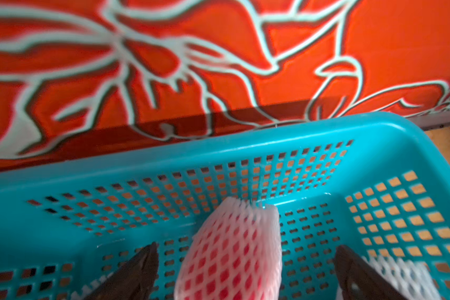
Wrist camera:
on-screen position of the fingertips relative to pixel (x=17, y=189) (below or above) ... below
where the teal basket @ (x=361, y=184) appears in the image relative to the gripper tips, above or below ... above
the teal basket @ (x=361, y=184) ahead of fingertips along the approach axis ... 9 centimetres
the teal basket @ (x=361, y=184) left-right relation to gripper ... right
